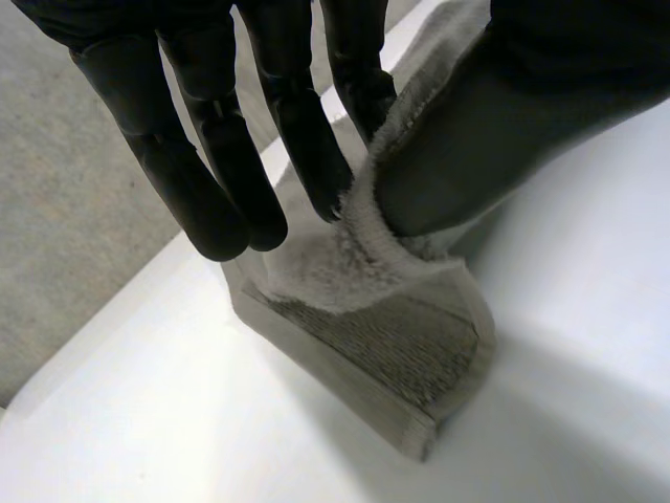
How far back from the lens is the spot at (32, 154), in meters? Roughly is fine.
About 0.55 m.

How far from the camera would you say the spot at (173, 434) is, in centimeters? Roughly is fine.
About 26 cm.

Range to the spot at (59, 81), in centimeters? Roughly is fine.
About 55 cm.

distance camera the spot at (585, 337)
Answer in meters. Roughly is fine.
About 0.14 m.

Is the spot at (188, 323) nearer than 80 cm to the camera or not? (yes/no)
Yes.

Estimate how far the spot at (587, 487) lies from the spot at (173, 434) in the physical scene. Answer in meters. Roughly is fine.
About 0.24 m.

